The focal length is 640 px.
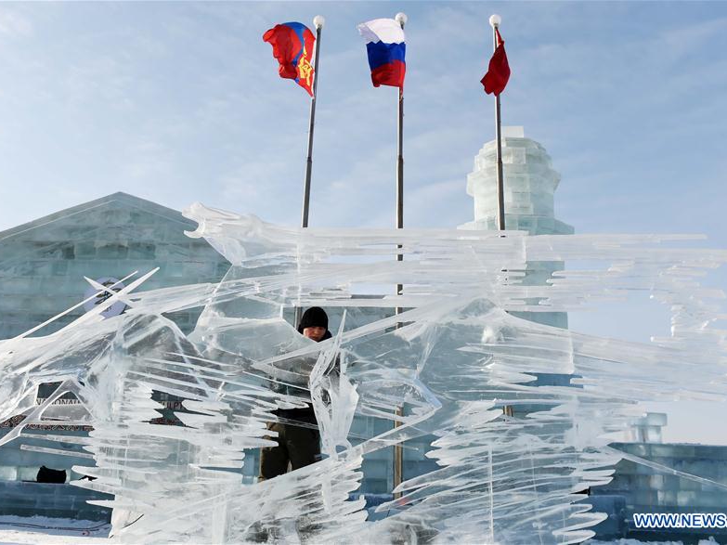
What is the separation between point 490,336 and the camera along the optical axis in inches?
134

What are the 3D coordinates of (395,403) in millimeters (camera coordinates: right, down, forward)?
(169, 680, 3328)

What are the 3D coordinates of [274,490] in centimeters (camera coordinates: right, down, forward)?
(-45, 109, 321)

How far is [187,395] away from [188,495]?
1.65ft

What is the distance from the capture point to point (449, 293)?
355cm

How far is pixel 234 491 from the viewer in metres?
3.23

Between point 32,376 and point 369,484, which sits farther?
point 369,484

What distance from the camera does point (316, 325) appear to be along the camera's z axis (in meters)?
3.68

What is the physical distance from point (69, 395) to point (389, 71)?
5.79 metres

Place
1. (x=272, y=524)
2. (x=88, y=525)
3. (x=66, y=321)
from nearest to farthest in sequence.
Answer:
(x=272, y=524), (x=88, y=525), (x=66, y=321)

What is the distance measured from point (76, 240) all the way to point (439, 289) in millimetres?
7460

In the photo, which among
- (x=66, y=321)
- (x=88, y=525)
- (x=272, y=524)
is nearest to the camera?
(x=272, y=524)

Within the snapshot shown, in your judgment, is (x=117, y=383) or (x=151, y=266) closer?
(x=117, y=383)

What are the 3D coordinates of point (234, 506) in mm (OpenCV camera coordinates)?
(-647, 1174, 3211)

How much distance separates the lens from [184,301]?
344 cm

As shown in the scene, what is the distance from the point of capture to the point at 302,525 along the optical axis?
10.5 ft

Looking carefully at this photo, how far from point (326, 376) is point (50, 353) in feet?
4.65

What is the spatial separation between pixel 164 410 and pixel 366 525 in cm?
528

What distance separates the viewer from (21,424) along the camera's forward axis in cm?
321

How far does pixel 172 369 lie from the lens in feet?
10.8

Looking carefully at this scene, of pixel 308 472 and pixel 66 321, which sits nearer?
pixel 308 472

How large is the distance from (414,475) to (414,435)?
4.81m

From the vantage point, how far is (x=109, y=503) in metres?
3.15
